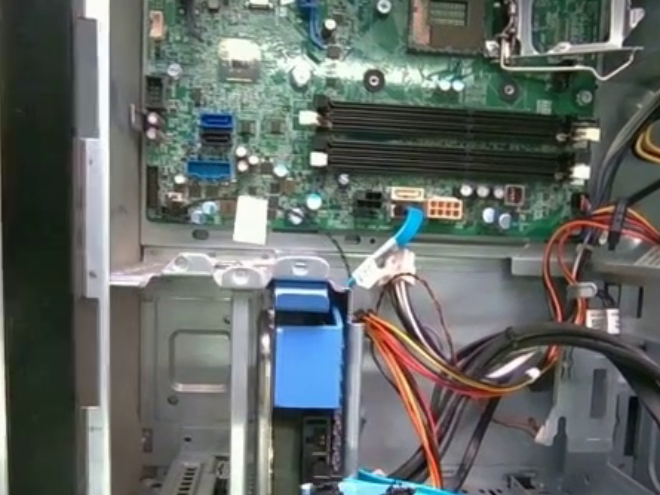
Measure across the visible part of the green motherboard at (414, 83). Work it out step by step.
Physical span ≈ 25.1 cm
Endpoints: (145, 77), (593, 88)
Span in pixels = √((593 - 145)² + (88 - 77)²) = 448 px
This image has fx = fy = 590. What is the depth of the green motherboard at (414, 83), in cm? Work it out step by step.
Depth = focal length × physical span / span in pixels = 590 × 25.1 / 448 = 33.1 cm
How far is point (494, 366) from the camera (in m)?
0.311
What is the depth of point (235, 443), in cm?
19.6
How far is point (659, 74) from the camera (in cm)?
33.4
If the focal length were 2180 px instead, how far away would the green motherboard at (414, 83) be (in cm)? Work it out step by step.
Depth = focal length × physical span / span in pixels = 2180 × 25.1 / 448 = 122.1 cm
